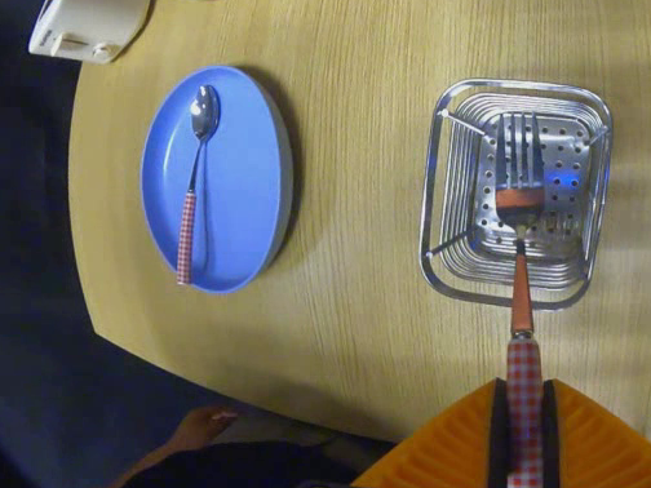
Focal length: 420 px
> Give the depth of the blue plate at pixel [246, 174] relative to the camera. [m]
That's 0.357 m.
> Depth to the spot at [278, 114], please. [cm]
31.2 cm, roughly.
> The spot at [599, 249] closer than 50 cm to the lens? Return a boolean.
True
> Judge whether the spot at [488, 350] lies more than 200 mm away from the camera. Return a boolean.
True
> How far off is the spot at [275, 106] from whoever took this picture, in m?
I'd estimate 0.312 m.
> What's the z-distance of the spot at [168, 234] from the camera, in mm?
It's 421 mm away.
